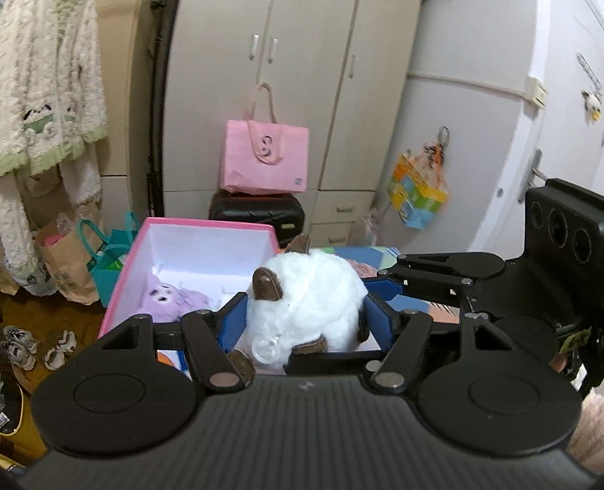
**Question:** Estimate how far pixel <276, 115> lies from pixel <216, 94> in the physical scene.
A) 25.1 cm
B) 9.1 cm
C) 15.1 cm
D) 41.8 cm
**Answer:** A

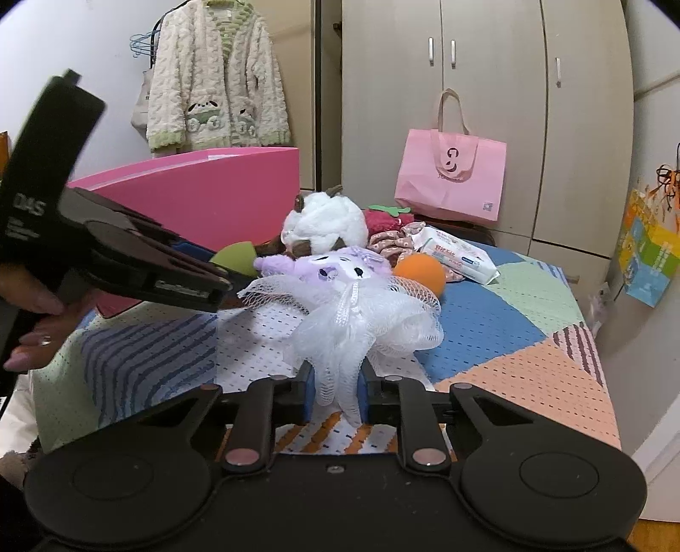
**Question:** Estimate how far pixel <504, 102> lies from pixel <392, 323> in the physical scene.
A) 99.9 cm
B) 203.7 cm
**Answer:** A

